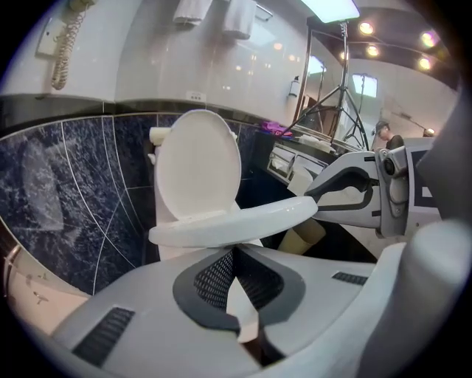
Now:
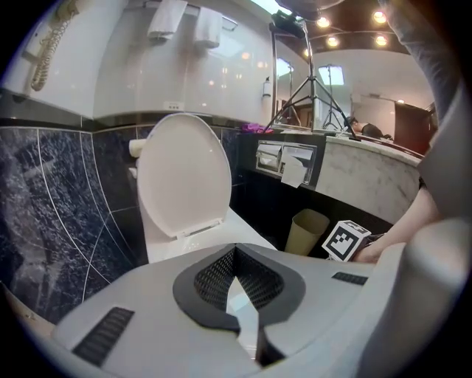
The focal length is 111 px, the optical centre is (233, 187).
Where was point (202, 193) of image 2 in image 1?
[212, 187]
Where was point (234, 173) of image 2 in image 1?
[245, 168]
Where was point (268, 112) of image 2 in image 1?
[291, 113]
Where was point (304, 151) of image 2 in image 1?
[315, 165]
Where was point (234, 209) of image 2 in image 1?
[239, 203]
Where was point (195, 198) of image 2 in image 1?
[205, 190]
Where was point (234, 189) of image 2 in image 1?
[242, 183]
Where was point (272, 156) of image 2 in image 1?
[284, 162]
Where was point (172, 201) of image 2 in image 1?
[185, 190]
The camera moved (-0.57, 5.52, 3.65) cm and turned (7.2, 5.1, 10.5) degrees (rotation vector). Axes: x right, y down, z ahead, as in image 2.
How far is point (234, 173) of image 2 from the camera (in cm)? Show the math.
Same point in image 1: (245, 168)
Lens distortion: small
With the camera's turn undone = (245, 168) rotated by (-7.2, -5.1, -10.5) degrees = (233, 181)
Shift in y = 181 - 173 = 8 px, too small to triangulate
Depth ≈ 80.7 cm
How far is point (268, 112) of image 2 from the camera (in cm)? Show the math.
Same point in image 1: (291, 113)
Lens distortion: too large to triangulate
Depth ≈ 79.9 cm
